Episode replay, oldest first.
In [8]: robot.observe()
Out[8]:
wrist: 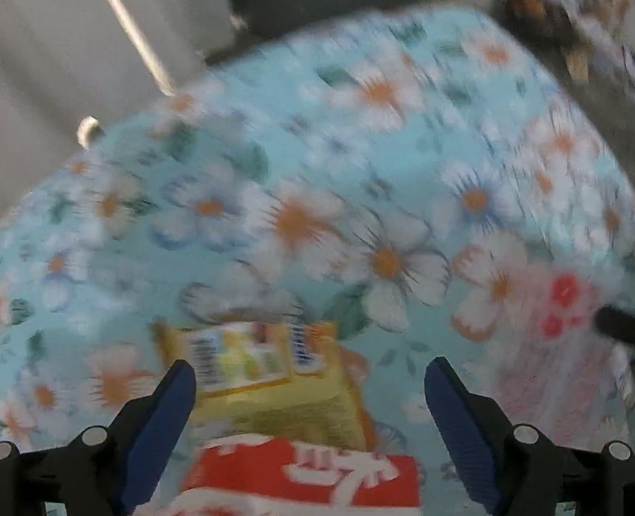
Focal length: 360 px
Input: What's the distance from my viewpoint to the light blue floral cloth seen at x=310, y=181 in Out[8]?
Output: 0.234 m
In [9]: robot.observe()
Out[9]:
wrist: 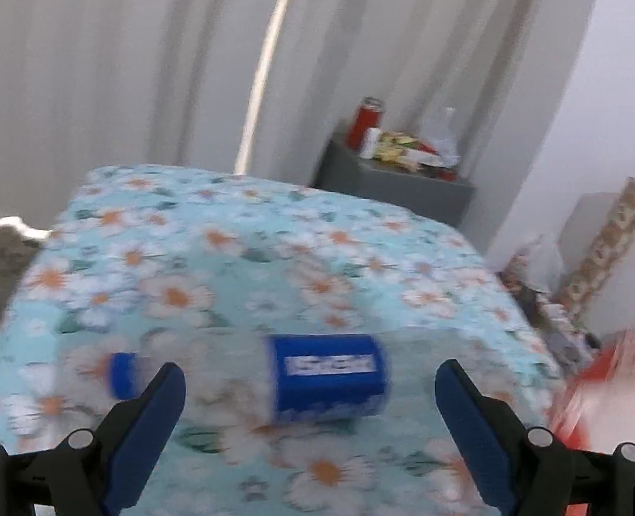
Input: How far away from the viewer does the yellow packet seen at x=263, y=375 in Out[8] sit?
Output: 0.190 m
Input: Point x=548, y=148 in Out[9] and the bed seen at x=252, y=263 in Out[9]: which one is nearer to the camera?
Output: The bed seen at x=252, y=263 in Out[9]
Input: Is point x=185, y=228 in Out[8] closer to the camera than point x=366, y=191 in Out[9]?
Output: Yes
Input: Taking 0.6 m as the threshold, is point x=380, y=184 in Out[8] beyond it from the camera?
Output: No
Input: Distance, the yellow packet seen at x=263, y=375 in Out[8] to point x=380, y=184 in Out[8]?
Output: 0.139 m
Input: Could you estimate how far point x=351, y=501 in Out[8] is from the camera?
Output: 0.143 m
